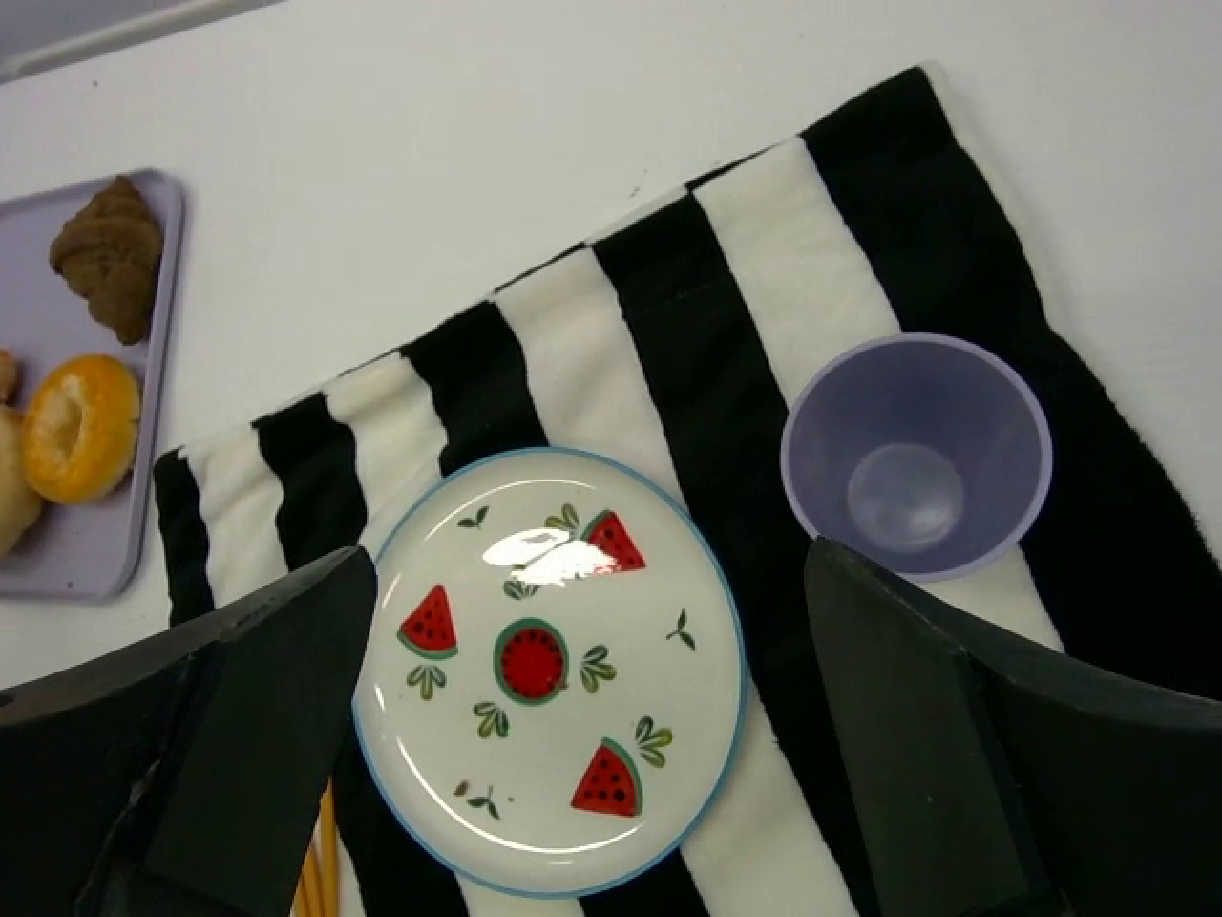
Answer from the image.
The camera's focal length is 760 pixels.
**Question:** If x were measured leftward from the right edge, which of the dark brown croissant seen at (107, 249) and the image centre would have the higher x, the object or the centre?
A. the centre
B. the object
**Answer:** B

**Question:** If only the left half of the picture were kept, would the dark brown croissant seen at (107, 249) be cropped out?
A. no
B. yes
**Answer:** A

